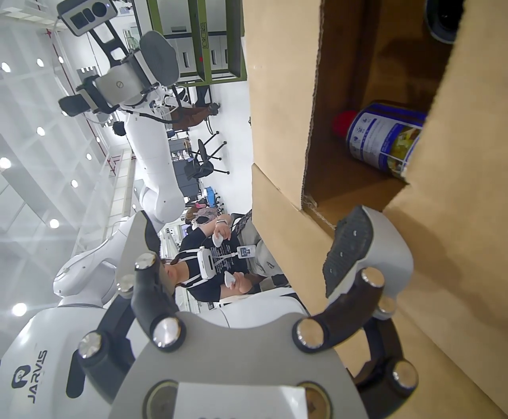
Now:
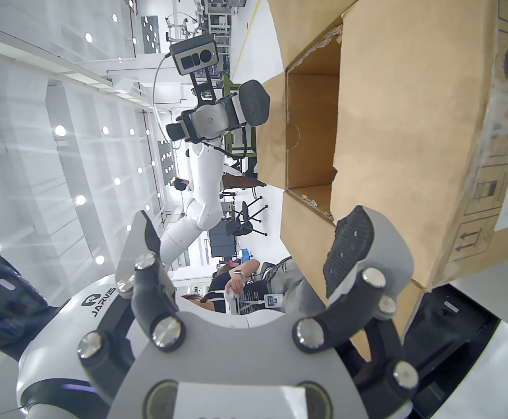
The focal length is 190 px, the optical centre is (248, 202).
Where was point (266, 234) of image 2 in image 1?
[228, 172]
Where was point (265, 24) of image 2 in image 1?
out of view
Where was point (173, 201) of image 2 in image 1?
[118, 144]
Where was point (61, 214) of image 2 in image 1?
out of view
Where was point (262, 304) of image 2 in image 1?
[236, 256]
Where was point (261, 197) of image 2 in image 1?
[217, 132]
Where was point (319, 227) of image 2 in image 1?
hidden
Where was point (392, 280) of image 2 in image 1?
on the gripper
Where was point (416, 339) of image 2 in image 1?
hidden
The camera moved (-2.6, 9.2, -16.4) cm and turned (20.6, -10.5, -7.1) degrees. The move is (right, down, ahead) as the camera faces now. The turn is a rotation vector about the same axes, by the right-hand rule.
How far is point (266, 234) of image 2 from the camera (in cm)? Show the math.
Match in image 1: (228, 172)
Lens distortion: small
Without the rotation = (228, 172) rotated by (-20.6, 10.5, 7.1) degrees = (263, 241)
Disparity in y = 241 − 234 = 7 px, too small to triangulate
Depth by eye ≈ 342.0 cm
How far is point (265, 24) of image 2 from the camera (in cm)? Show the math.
Match in image 1: out of view, so can't triangulate
Depth by eye ≈ 246.7 cm
